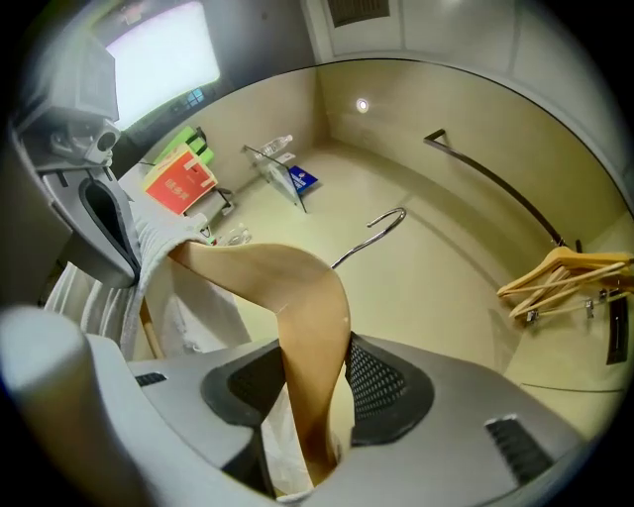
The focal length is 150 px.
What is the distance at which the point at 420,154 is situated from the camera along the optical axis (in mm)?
619

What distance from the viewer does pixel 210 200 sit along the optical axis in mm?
658

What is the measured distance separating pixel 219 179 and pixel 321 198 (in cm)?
67.8

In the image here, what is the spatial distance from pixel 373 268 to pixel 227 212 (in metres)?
0.902

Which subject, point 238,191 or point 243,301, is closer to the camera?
point 243,301

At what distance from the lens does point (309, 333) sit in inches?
3.71

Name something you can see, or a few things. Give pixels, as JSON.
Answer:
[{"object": "wooden hanger", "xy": [296, 287]}]

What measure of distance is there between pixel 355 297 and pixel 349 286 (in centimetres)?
4.3

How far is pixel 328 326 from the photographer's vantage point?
0.095 meters

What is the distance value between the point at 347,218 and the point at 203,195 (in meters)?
0.734

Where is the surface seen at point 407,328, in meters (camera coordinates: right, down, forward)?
(0.288, 0.232, 0.416)

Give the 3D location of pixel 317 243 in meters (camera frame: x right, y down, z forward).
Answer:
(-0.003, -0.055, 0.620)

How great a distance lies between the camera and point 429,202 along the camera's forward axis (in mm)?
609

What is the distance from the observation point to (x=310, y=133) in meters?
0.939

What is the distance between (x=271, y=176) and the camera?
2.447 feet

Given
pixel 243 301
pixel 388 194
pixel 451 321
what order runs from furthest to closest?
pixel 388 194 → pixel 243 301 → pixel 451 321

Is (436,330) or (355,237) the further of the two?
(355,237)

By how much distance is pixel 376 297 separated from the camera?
480 mm
